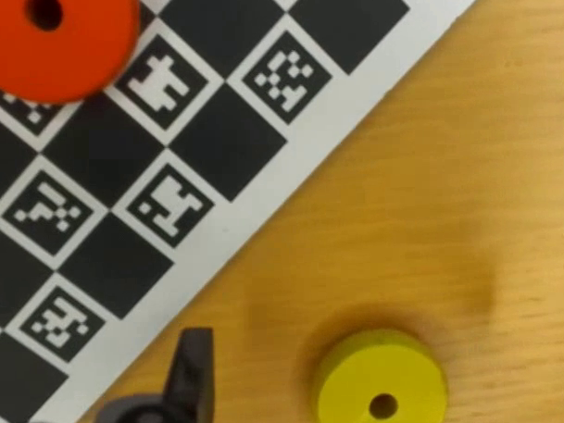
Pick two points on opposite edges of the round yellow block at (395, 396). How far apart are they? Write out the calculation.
True size ≈ 3.5 cm
Opposite edges: (314, 396), (446, 396)
Apparent size = 446 - 314 = 132 px
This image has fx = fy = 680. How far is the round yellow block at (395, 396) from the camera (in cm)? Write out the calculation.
Depth = focal length · true size / apparent size = 680 · 3.5 / 132 = 18.0 cm
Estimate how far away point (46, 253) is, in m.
0.160
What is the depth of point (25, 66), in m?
0.136
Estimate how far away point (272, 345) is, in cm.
18.1
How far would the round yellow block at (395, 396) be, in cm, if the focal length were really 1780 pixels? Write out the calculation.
Depth = focal length · true size / apparent size = 1780 · 3.5 / 132 = 47.2 cm
